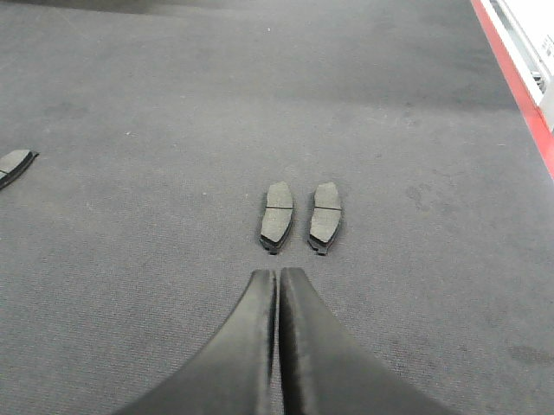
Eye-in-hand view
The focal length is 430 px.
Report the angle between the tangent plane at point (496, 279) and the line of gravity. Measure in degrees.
approximately 90 degrees

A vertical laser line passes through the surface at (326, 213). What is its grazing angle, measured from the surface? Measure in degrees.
approximately 89 degrees

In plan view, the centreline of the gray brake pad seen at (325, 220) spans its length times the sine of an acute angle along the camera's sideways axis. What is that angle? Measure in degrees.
approximately 8 degrees

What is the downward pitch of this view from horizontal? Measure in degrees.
approximately 47 degrees

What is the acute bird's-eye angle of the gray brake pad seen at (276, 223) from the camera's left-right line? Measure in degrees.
approximately 83 degrees

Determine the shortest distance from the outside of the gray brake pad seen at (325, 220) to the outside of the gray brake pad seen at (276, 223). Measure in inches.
approximately 1 inch

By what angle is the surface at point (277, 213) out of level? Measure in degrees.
approximately 3 degrees

